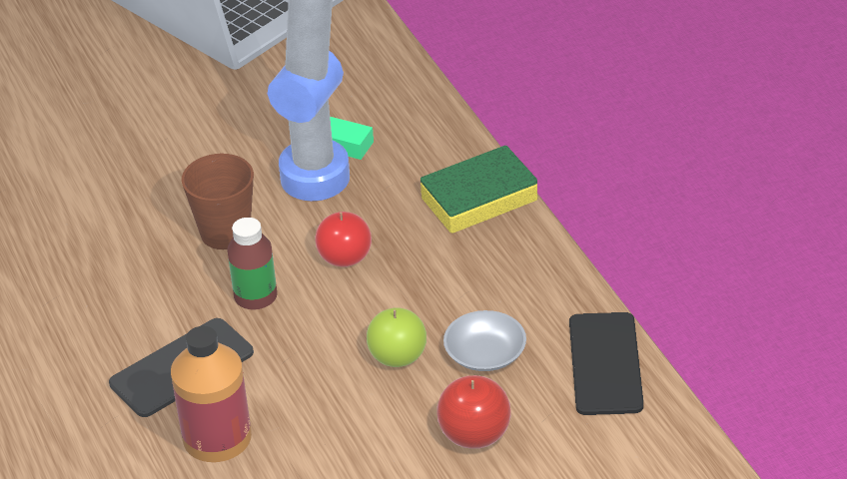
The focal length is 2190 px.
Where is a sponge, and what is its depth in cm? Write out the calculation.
Location: (478, 189)
Endpoints: (430, 207), (527, 169)
Span in the image = √((527 − 430)² + (207 − 169)²) = 104 px
Physical span ≈ 11.8 cm
Depth = focal length × physical span ÷ span in the image = 2190 × 11.8 ÷ 104 = 248.5 cm
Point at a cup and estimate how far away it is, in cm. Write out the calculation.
Location: (219, 196)
Endpoints: (217, 154), (217, 248)
Span in the image = 248 − 154 = 94 px
Physical span ≈ 10.5 cm
Depth = focal length × physical span ÷ span in the image = 2190 × 10.5 ÷ 94 = 244.6 cm
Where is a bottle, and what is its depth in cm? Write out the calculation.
Location: (211, 398)
Endpoints: (175, 399), (245, 388)
Span in the image = √((245 − 175)² + (399 − 388)²) = 71 px
Physical span ≈ 6.9 cm
Depth = focal length × physical span ÷ span in the image = 2190 × 6.9 ÷ 71 = 212.8 cm
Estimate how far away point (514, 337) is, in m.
2.28
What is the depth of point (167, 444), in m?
2.20
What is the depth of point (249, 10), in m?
2.72
